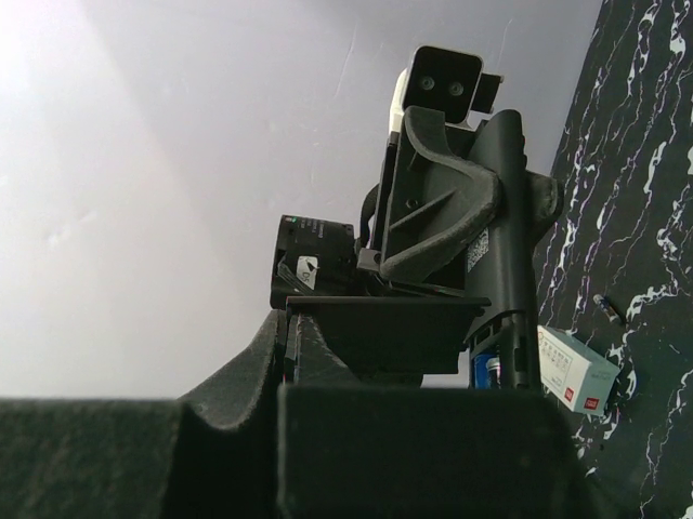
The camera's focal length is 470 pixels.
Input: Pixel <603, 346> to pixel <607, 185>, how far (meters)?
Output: around 0.189 m
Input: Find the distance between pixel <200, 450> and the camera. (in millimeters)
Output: around 42 mm
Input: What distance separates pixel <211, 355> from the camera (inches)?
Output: around 29.8 in
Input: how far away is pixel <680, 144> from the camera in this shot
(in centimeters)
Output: around 47.1 cm
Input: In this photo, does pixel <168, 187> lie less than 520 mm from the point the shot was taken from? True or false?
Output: false
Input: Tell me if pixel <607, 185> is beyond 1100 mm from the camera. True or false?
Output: false
